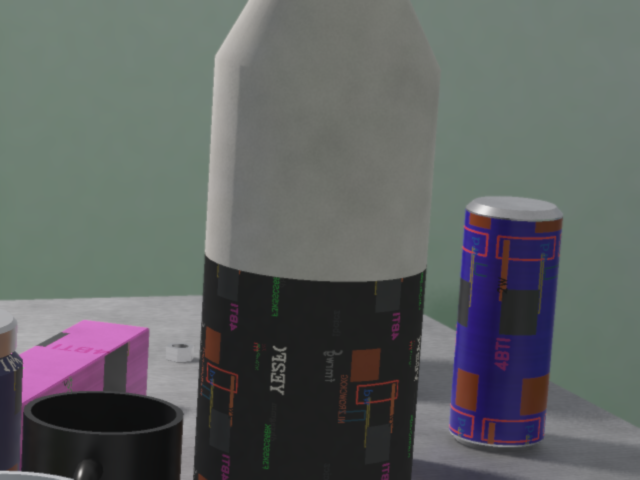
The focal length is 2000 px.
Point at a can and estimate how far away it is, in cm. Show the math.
Position in the image: (505, 323)
Edge pixels: (495, 451), (515, 197)
Span in pixels = sqrt((515 - 495)^2 + (451 - 197)^2) = 255 px
Physical span ≈ 13.9 cm
Depth = focal length * physical span / span in pixels = 2000 * 13.9 / 255 = 109.0 cm
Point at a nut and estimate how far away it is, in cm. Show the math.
Position in the image: (179, 352)
Edge pixels: (166, 352), (193, 352)
Span in pixels = 193 - 166 = 27 px
Physical span ≈ 1.7 cm
Depth = focal length * physical span / span in pixels = 2000 * 1.7 / 27 = 125.9 cm
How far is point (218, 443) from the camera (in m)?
0.777
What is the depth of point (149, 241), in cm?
363.8
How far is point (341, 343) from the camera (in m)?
0.755
